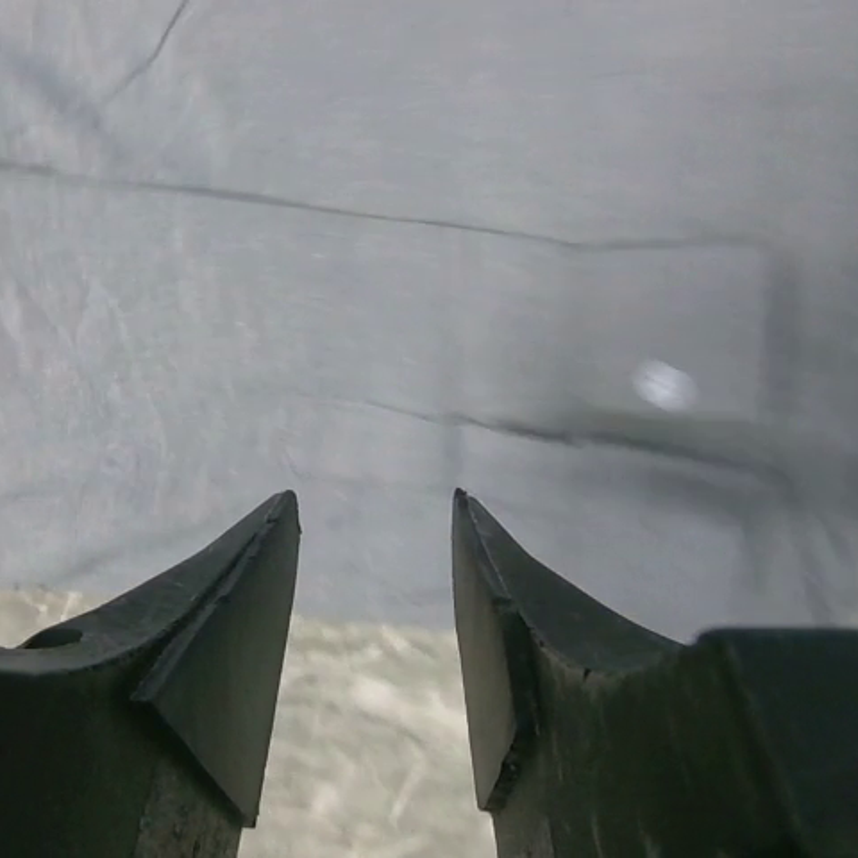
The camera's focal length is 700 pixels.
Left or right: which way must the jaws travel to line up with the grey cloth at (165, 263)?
left
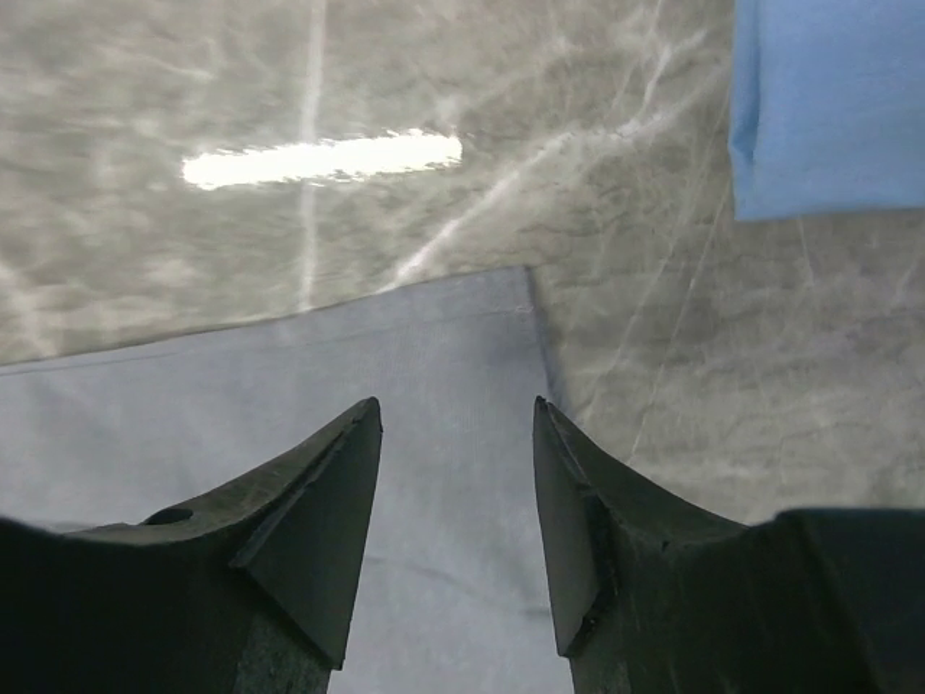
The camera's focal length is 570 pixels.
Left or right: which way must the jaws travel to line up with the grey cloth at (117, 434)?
left
